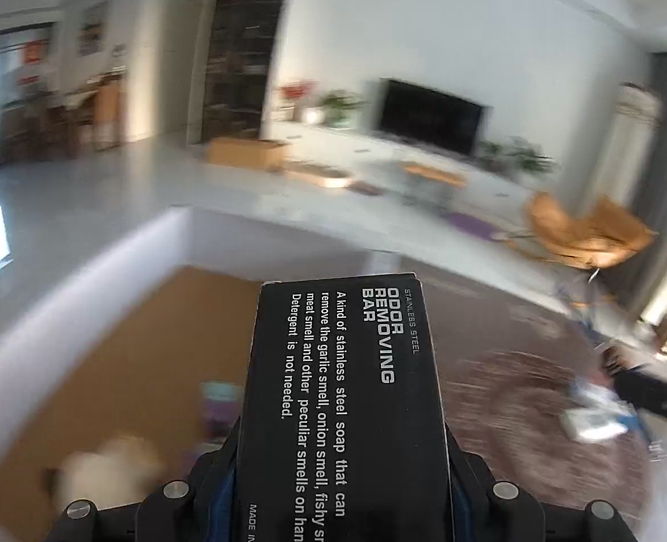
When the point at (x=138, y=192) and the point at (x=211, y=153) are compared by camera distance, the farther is the point at (x=211, y=153).
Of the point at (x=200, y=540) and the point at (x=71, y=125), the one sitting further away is the point at (x=71, y=125).
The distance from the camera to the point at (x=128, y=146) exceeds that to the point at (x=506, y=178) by 0.72 metres.
